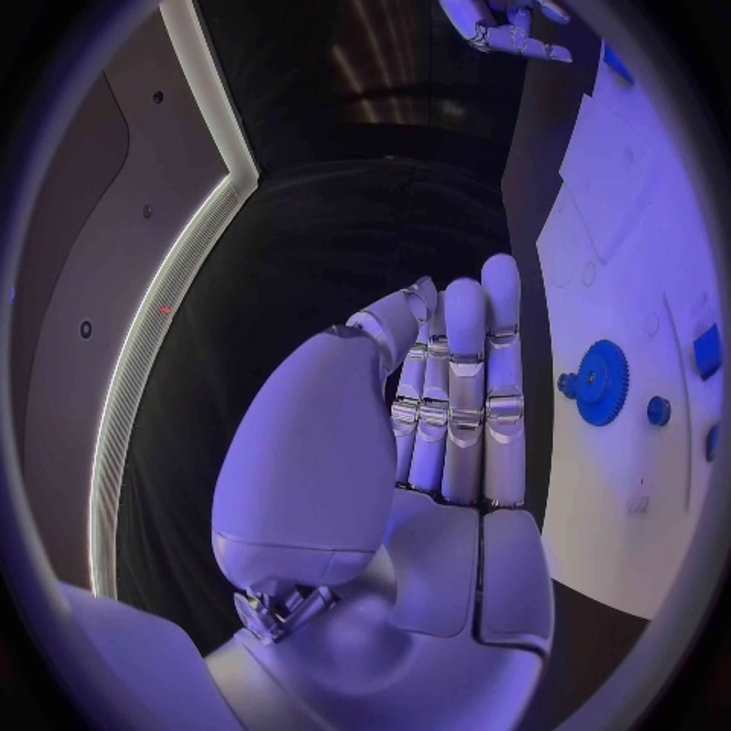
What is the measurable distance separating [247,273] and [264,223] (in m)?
0.277

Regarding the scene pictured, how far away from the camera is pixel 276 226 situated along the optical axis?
81.5 centimetres

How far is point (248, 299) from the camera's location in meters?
0.687

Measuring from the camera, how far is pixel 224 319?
678mm

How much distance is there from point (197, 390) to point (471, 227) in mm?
1063

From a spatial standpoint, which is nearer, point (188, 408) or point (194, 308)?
point (188, 408)

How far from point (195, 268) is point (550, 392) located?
1.367 metres

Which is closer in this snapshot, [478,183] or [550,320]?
[550,320]

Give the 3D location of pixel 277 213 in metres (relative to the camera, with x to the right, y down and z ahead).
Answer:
(-0.439, -0.593, 0.853)

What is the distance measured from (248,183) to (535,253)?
1505 millimetres

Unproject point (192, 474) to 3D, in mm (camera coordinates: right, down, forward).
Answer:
(-560, 278, 484)

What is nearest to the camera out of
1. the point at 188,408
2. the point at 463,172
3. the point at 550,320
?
the point at 550,320

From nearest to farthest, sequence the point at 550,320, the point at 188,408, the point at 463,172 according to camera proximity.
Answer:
the point at 550,320
the point at 188,408
the point at 463,172

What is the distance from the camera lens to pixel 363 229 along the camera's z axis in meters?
0.687

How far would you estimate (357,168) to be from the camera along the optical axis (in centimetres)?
85.6

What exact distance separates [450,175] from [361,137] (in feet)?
1.562

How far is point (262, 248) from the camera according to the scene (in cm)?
77.7

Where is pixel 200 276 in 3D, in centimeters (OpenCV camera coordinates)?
(-86.8, -37.0, 82.6)

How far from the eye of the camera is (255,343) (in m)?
0.611

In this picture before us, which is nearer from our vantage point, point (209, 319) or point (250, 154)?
point (209, 319)

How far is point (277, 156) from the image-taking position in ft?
3.128

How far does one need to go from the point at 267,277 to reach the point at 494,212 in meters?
0.890

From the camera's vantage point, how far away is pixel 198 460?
0.499 m
